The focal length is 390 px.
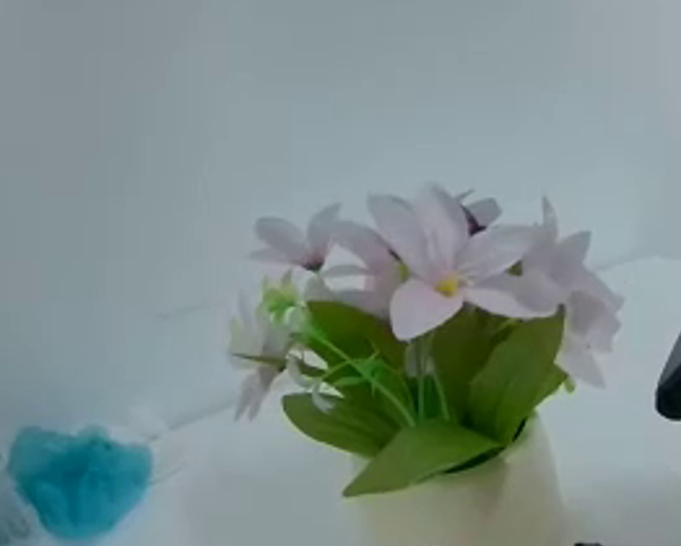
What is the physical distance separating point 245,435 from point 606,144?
0.81m

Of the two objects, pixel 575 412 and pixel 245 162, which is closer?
pixel 575 412

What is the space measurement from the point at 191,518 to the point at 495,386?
0.919 ft

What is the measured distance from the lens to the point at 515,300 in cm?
11.3

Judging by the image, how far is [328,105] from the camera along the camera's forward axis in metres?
0.49

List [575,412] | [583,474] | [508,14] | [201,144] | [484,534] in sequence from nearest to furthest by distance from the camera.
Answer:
[484,534]
[583,474]
[575,412]
[201,144]
[508,14]

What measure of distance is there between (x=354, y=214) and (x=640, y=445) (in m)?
0.42

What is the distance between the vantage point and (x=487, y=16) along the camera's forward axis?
54.4 cm

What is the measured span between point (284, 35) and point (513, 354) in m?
0.47

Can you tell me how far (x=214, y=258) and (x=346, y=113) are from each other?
0.23 m

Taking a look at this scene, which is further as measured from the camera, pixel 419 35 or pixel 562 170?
pixel 562 170

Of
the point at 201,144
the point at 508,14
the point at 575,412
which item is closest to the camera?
the point at 575,412

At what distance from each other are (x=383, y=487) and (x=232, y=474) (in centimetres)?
24.0

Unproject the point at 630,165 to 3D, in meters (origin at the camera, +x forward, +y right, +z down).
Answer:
(0.710, 0.612, -0.274)

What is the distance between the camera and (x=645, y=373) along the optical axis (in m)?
0.28

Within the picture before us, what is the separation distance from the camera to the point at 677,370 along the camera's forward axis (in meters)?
0.13

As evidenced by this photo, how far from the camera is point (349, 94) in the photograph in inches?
19.51

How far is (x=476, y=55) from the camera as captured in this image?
0.55 m

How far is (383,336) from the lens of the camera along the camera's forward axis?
0.519 ft

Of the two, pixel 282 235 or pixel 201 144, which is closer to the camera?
pixel 282 235

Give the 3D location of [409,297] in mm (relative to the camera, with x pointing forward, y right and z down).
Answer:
(120, 20, 7)

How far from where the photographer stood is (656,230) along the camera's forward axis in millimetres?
781

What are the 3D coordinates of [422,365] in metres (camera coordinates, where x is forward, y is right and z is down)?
(0.146, 0.030, 0.035)
